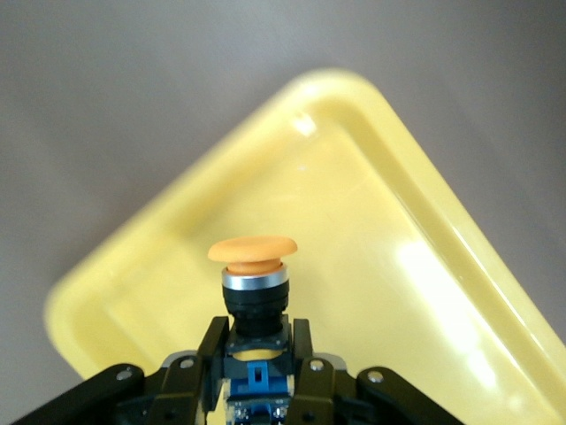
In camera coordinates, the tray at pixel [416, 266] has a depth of 9in.
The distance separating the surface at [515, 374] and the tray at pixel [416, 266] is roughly 4in.
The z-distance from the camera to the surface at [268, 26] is 8in.
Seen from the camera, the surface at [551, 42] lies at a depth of 8in.
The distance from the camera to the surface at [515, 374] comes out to 10in.
